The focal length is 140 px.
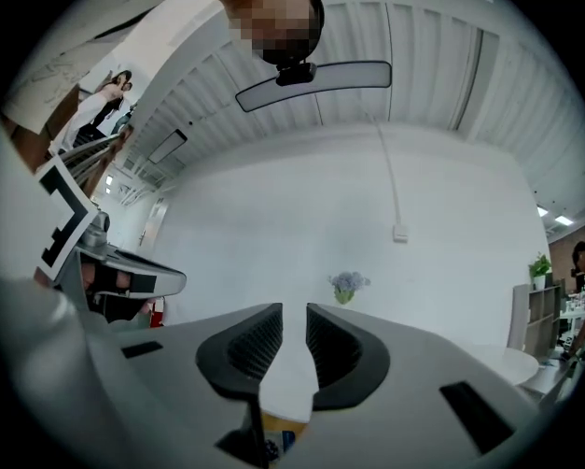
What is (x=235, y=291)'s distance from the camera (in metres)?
0.948

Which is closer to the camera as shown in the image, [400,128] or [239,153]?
[400,128]

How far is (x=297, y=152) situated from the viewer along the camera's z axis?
4.204ft

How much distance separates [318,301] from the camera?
75.0 cm

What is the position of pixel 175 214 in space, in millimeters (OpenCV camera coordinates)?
(-1696, -292, 1711)

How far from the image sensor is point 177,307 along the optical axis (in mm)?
1097

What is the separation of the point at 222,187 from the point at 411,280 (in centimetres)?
187.7

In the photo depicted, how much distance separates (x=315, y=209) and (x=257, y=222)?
465 mm

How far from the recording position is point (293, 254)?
2.979ft

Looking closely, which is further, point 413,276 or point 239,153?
point 239,153

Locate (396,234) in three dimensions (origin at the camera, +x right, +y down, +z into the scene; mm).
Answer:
(614, -3, 716)

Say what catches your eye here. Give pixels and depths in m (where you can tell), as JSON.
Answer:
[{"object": "white counter", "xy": [292, 376]}, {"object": "white wall", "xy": [277, 213], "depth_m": 1.074}]

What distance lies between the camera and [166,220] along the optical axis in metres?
1.779

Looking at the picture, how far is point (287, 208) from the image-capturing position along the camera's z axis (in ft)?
3.469

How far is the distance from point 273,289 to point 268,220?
51.4 cm

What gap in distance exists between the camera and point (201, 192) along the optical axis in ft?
5.303

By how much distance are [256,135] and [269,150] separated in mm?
481
